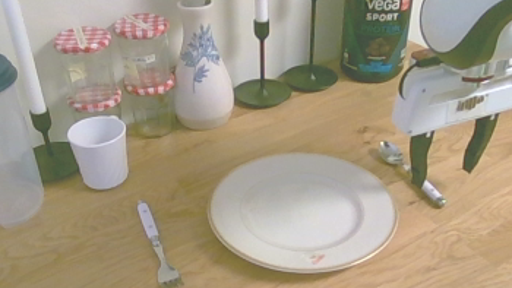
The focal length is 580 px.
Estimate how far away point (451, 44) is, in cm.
55.5
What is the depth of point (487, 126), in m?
0.787
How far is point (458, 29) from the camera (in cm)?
54.2
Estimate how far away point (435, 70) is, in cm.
70.2
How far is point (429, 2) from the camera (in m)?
0.568
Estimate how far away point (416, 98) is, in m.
0.694
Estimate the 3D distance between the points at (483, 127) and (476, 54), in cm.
26.3
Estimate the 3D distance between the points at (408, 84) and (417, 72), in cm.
1.7
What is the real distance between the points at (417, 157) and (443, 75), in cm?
12.5
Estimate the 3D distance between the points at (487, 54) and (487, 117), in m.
0.245
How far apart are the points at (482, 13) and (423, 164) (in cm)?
28.7
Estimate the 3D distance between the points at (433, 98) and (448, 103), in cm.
2.5
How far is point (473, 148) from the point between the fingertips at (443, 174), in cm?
5.4
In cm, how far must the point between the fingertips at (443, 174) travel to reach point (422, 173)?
5.8
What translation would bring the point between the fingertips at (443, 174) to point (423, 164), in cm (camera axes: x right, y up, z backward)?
-4.4, 1.3, 4.8
